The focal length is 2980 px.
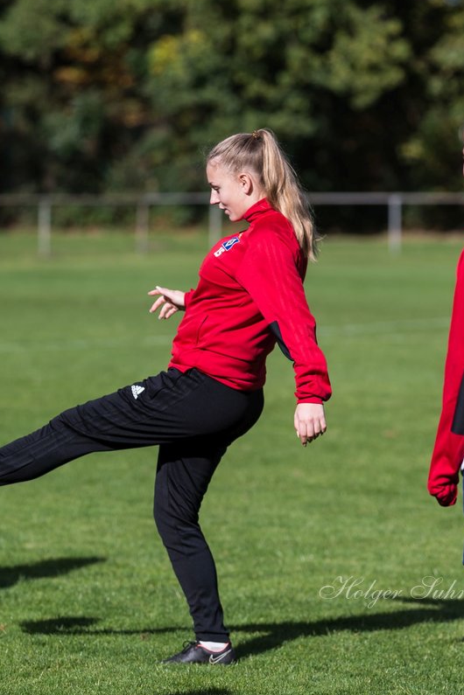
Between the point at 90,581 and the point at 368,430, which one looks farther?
the point at 368,430

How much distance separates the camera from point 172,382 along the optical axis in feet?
34.9

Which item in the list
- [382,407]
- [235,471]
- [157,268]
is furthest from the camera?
[157,268]

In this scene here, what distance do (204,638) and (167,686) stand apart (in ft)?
2.37

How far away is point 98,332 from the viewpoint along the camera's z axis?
37487mm

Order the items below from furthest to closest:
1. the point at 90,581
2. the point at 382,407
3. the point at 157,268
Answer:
the point at 157,268
the point at 382,407
the point at 90,581

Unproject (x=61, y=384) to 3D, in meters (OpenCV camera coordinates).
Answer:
(-1.59, 0.34, 27.90)

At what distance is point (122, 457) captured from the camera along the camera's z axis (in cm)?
2171

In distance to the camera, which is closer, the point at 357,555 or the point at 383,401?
the point at 357,555

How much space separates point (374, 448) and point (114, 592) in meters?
8.65

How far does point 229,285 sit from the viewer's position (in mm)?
10483

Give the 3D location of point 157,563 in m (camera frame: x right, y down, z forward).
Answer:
(-0.38, 1.08, 14.94)

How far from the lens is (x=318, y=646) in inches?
465

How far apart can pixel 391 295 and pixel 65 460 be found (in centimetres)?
4021

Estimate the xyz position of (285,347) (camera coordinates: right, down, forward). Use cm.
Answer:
(18, 0, 984)

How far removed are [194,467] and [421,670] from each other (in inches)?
44.7

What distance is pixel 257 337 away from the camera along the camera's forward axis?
10588mm

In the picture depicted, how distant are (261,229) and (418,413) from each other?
50.2ft

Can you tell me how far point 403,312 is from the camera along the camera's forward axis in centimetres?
4424

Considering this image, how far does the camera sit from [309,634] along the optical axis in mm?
12254

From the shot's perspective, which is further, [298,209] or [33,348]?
[33,348]

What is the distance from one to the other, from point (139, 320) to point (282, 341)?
30873 millimetres

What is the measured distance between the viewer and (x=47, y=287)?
53.5 m
